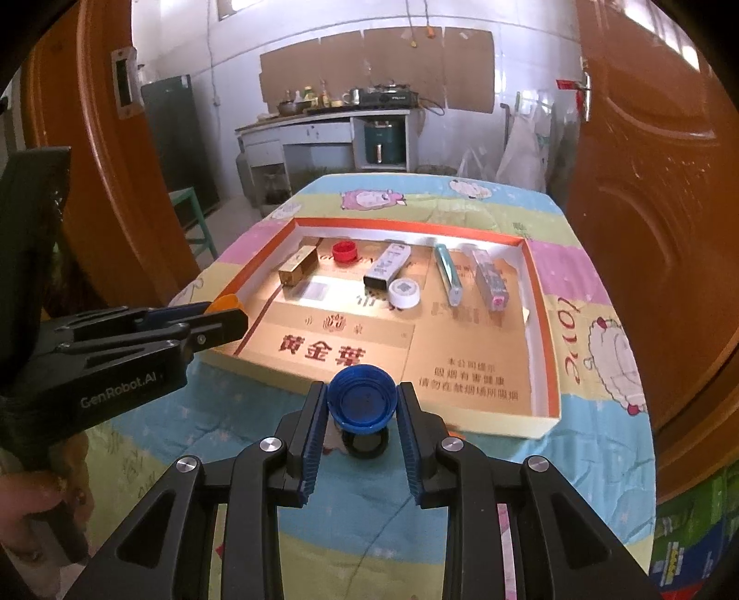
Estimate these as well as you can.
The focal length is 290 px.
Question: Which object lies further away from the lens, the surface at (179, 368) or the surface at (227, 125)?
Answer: The surface at (227, 125) sits farther back.

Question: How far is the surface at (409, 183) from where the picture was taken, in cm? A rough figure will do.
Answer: 53 cm or so.

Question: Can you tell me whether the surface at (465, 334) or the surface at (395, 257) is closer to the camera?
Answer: The surface at (465, 334) is in front.

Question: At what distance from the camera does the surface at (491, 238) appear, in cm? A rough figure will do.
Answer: 30 cm, roughly.

